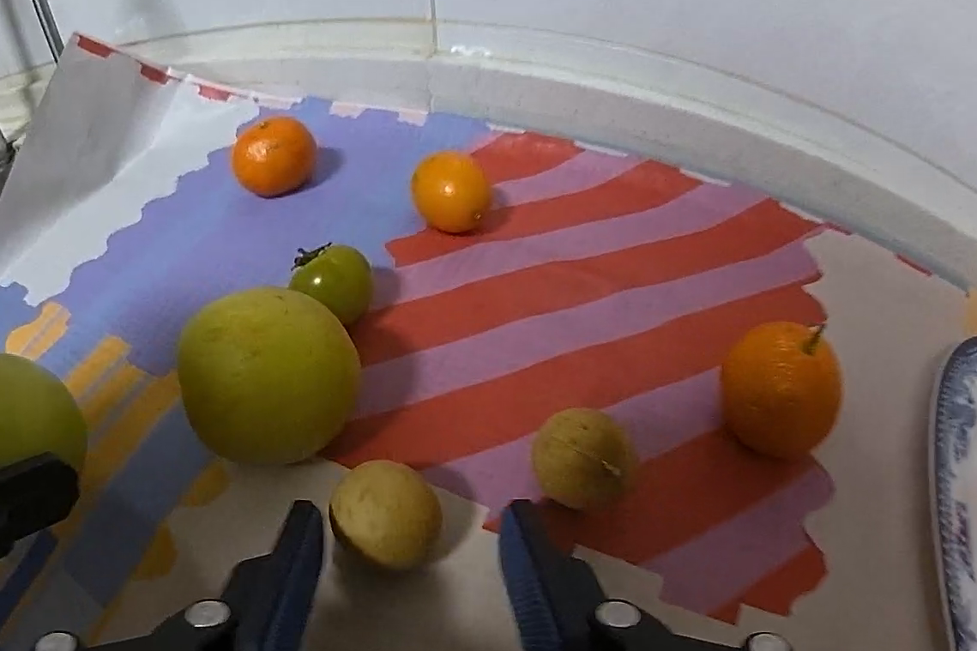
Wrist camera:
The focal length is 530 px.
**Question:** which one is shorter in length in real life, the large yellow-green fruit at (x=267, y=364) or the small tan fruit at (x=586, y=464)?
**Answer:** the small tan fruit

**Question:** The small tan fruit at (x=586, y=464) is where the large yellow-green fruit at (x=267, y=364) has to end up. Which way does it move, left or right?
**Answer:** right

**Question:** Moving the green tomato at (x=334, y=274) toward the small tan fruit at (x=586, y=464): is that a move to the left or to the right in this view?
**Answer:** right

